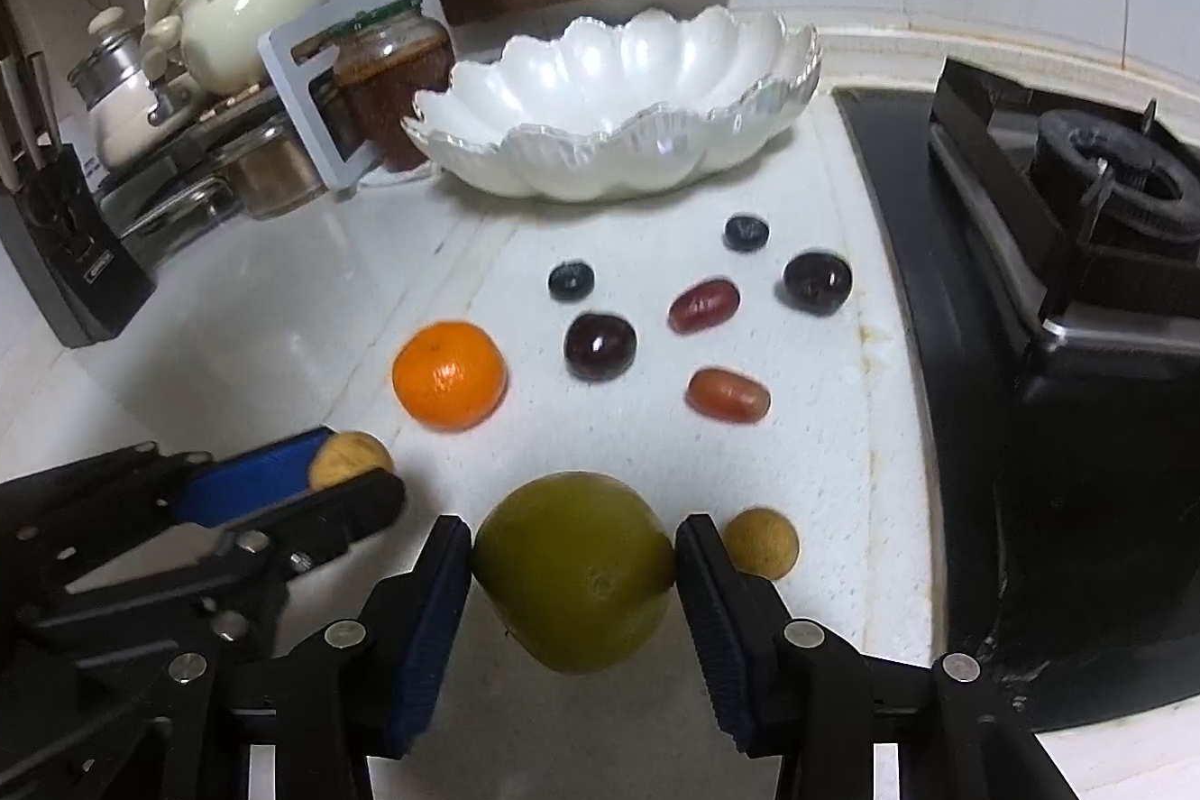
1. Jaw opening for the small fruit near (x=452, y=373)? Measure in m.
My estimate is 0.043 m.
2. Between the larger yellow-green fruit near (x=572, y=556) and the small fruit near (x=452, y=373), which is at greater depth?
The small fruit is more distant.
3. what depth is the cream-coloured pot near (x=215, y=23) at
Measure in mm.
It's 342 mm away.
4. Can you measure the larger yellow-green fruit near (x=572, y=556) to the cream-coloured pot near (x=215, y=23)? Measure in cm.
Close to 53.0 cm.
